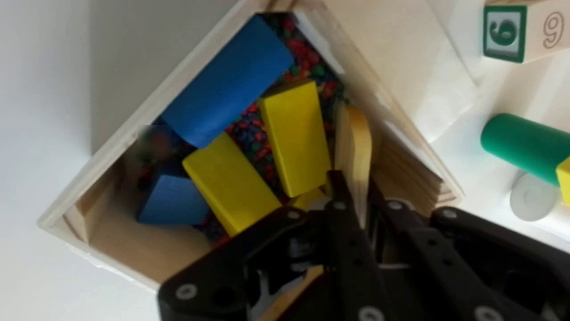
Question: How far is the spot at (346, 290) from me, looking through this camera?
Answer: 7.5 cm.

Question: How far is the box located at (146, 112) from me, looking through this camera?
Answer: 10.9 cm.

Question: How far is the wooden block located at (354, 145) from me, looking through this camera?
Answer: 15.0 cm.

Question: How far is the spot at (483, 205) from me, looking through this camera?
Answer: 25.0 cm.

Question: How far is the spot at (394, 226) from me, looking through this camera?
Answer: 11.1 cm.

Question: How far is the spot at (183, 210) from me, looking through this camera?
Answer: 17.1 cm.

